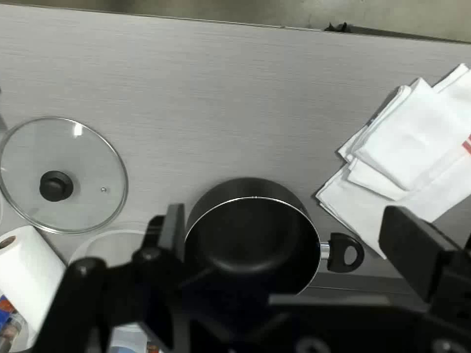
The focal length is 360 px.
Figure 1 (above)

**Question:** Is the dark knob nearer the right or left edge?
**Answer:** left

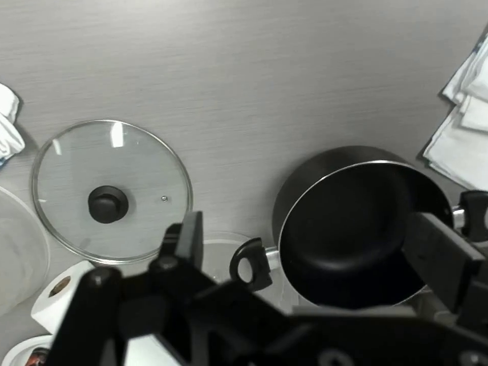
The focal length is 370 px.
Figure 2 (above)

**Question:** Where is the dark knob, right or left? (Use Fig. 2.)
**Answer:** left

